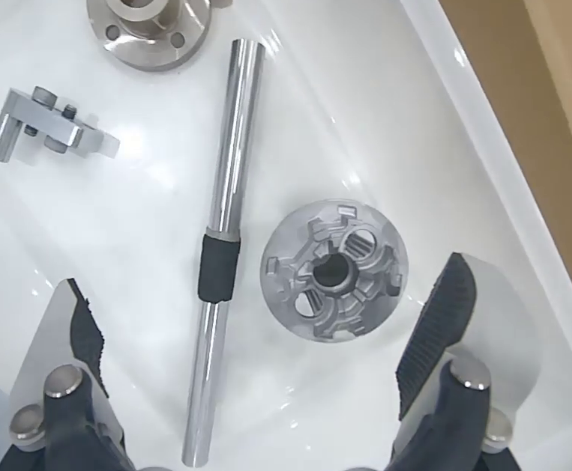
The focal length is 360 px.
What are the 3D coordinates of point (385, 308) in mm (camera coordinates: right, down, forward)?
(41, 31, 156)

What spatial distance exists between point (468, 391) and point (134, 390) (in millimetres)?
185

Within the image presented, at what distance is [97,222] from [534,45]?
0.198m

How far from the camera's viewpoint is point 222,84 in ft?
0.591

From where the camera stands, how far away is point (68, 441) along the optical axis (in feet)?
0.223

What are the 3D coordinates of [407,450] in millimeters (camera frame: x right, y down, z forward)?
(23, 41, 69)

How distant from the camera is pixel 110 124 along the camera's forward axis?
0.588 feet

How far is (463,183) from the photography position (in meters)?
0.197

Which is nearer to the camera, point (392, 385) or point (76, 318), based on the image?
point (76, 318)

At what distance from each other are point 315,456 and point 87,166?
205 millimetres

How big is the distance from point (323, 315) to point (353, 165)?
0.081 metres

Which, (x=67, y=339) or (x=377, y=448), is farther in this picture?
(x=377, y=448)

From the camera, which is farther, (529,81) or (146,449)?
(146,449)

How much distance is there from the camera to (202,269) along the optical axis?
185 millimetres

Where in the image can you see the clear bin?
[470,94]

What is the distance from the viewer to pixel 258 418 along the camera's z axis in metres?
0.210

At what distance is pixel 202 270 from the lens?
0.606 feet

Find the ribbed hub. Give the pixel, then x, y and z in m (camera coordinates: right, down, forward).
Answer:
(329, 274), at (0.017, 0.016, 0.151)

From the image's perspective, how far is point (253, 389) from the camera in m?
0.207
